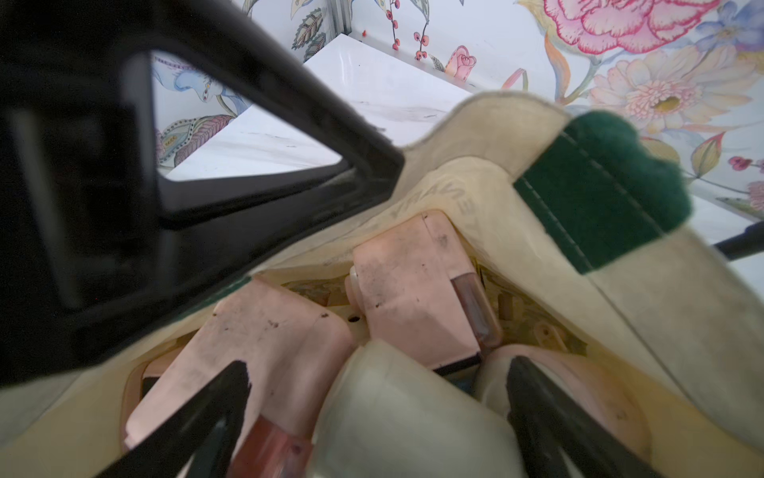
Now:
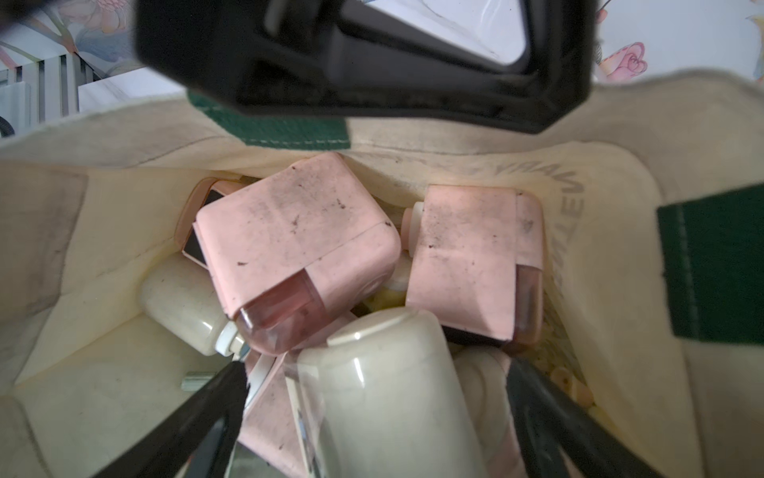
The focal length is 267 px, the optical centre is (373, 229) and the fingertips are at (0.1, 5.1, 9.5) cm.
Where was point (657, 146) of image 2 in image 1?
[483, 145]
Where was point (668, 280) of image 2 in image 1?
[551, 235]
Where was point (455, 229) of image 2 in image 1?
[390, 277]
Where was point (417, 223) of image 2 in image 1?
[357, 289]
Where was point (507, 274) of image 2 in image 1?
[448, 293]
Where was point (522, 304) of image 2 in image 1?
[473, 313]
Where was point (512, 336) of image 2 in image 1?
[479, 347]
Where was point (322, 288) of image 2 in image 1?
[287, 422]
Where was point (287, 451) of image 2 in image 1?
out of view
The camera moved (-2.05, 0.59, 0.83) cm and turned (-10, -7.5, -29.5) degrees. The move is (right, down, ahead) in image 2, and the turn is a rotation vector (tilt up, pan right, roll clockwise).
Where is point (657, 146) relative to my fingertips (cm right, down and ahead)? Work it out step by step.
Match in image 1: (483, 145)
Lens distortion: small
Without the rotation = (483, 145) rotated by (10, 7.5, 29.5) degrees = (577, 170)
Shift in x = 577 - 657 = -80 px
Pixels from centre = 577 - 373 = 204 px
Depth = (focal length * move right - pixels from centre * move ahead) / shift = (267 * (-2.05) - 204 * 0.83) / (-80) = (-547.35 - 169.32) / (-80) = -716.67 / (-80) = 9.0 cm
Right of the camera ≈ 9.7 cm
Down from the camera ≈ -2.6 cm
Offset = (right, down, depth) - fingertips = (9.7, -2.6, 9.0) - (0.1, 5.1, 9.5) = (9.6, -7.7, -0.5) cm
Would the fingertips close on that exact spot? no
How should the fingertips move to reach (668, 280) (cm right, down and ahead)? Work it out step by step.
Match in image 1: (551, 235)
Lens distortion: small
Without the rotation = (551, 235) rotated by (10, 7.5, 29.5) degrees = (584, 292)
Shift in x = 584 - 668 = -84 px
Pixels from centre = 584 - 373 = 211 px
Depth = (focal length * move right - pixels from centre * move ahead) / shift = (267 * (-2.05) - 211 * 0.83) / (-84) = (-547.35 - 175.13) / (-84) = -722.48 / (-84) = 8.6 cm
Right of the camera = (x - centre x) * depth / focal length = (668 - 373) * 8.6 / 267 = 9.5 cm
Down from the camera = (y - centre y) * depth / focal length = (280 - 229) * 8.6 / 267 = 1.6 cm
Offset = (right, down, depth) - fingertips = (9.5, 1.6, 8.6) - (0.1, 5.1, 9.5) = (9.4, -3.5, -0.9) cm
Would the fingertips close on that exact spot? no
